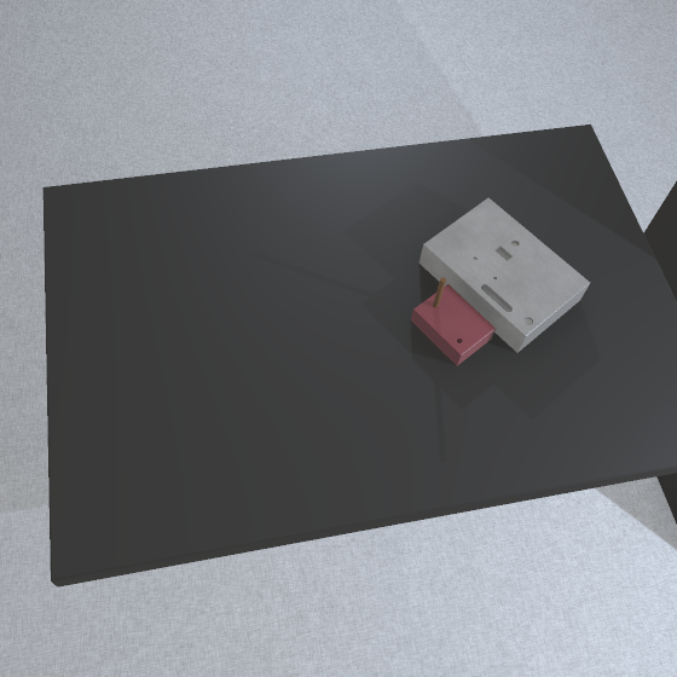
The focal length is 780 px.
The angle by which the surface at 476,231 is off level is 0°.
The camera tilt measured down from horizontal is 60°.
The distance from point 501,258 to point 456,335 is 12 centimeters.
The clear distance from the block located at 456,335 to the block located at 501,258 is 1 centimeter.
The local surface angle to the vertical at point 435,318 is 89°.
